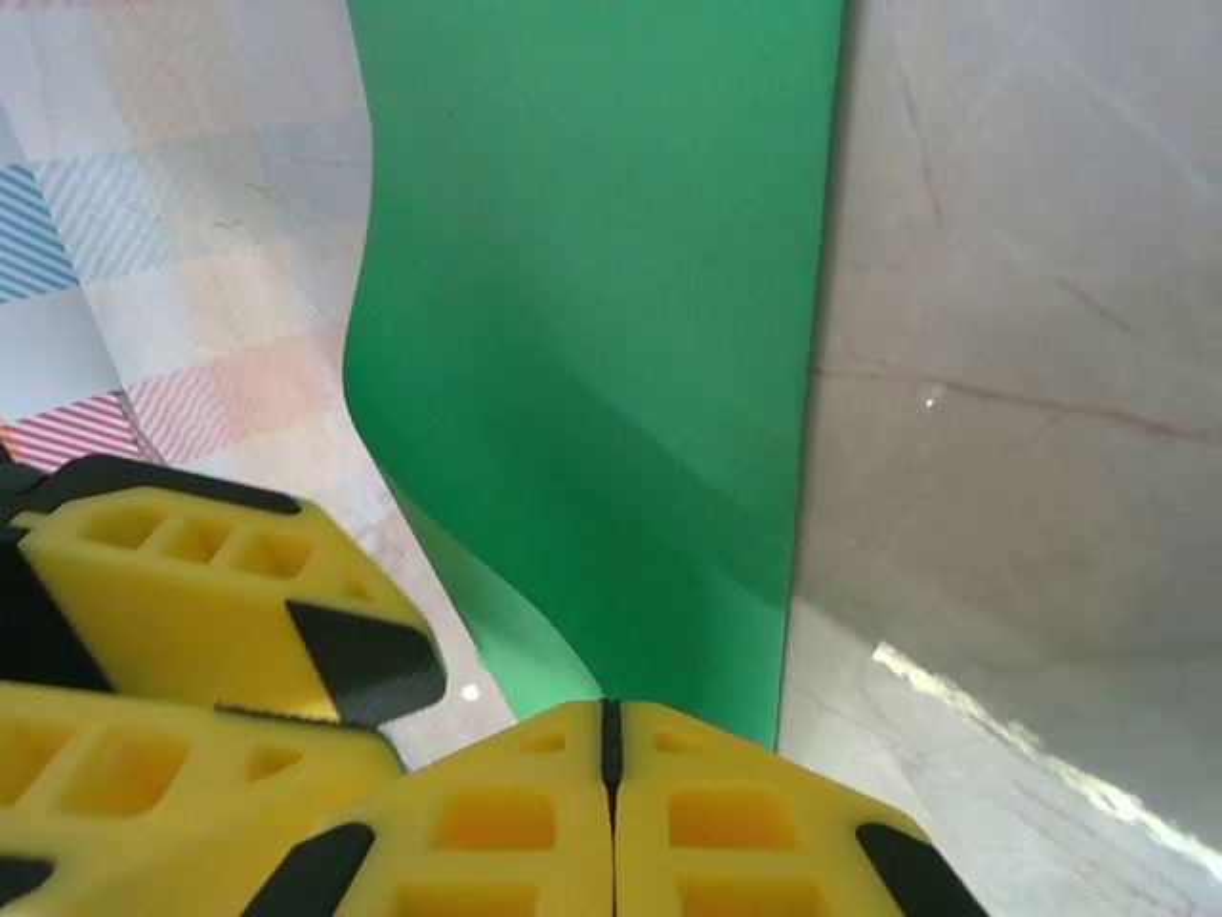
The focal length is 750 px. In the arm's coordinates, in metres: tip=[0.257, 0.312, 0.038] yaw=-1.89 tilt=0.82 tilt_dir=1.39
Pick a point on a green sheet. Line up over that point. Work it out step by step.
Green sheet: at (575, 367)
Where the gripper would land: (754, 629)
Offset right in the picture ≈ -0.038 m
Offset up in the picture ≈ 0.030 m
Picture right, in the arm's axes = (cos(yaw), sin(yaw)) = (cos(-1.89), sin(-1.89)) = (-0.314, -0.949)
Picture up, in the arm's axes = (-sin(yaw), cos(yaw)) = (0.949, -0.314)
Move = offset right × picture right + offset up × picture up = -0.038 × (-0.314, -0.949) + 0.030 × (0.949, -0.314) = (0.040, 0.027) m
New position = tip + move = (0.257, 0.312) + (0.040, 0.027) = (0.297, 0.339) m
Length of the move = √(0.040² + 0.027²) = 0.048 m
Lined up already (within 0.02 m)? 0.048 ≥ 0.02, so no
